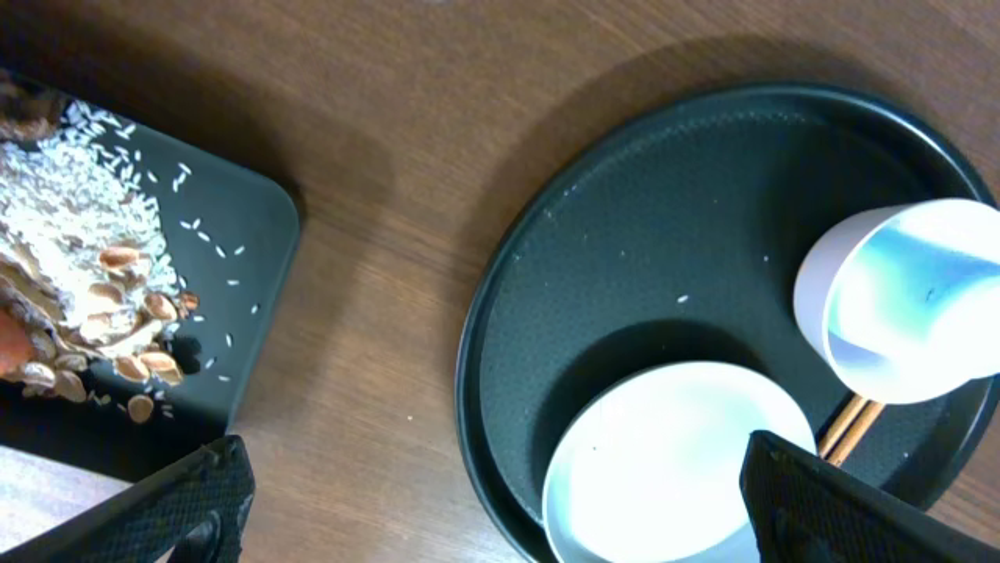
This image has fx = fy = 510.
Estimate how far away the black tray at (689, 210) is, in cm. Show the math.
Actual size ~ 34.2 cm
Opposite edges: (456, 403), (967, 166)
Size in pixels = sqrt((967 - 456)**2 + (403 - 166)**2) = 563 px
Distance = focal length * actual size / size in pixels = 510 * 34.2 / 563 = 31.0 cm
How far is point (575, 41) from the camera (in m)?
0.28
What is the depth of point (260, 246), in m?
0.29
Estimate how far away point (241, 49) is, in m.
0.27
